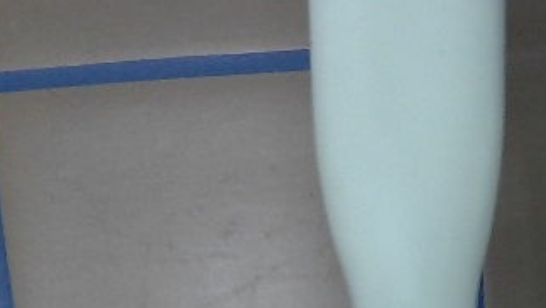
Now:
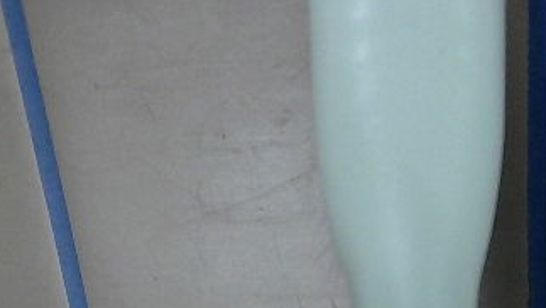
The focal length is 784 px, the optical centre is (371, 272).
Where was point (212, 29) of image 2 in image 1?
[164, 147]
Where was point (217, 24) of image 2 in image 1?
[169, 143]
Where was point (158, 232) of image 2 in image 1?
out of view
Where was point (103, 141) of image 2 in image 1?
[55, 251]
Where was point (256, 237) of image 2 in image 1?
out of view
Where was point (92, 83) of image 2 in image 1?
[48, 196]
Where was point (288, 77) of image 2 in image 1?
[234, 191]
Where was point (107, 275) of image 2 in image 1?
out of view
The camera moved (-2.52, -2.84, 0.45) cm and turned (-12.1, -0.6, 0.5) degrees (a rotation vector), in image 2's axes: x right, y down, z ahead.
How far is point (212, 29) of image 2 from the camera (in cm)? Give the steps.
Match in image 1: (164, 147)
Lens distortion: small
Corrected for the turn = (164, 147) rotated by (12.1, 0.6, -0.5) degrees = (159, -29)
Parallax in y = -29 - 29 = -58 px
Pixels from centre = -29 - 272 = -301 px
Depth = (focal length * move down - pixels from centre * move ahead) / parallax = (784 * (-2.84) - (-301) * 0.45) / (-58) = (-2226.56 - (-135.45)) / (-58) = -2091.11 / (-58) = 36.1 cm
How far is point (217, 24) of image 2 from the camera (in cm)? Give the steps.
Match in image 1: (169, 143)
Lens distortion: small
Corrected for the turn = (169, 143) rotated by (12.1, 0.6, -0.5) degrees = (164, -33)
Parallax in y = -33 - 24 = -57 px
Pixels from centre = -33 - 272 = -305 px
Depth = (focal length * move down - pixels from centre * move ahead) / parallax = (784 * (-2.84) - (-305) * 0.45) / (-57) = (-2226.56 - (-137.25)) / (-57) = -2089.31 / (-57) = 36.7 cm
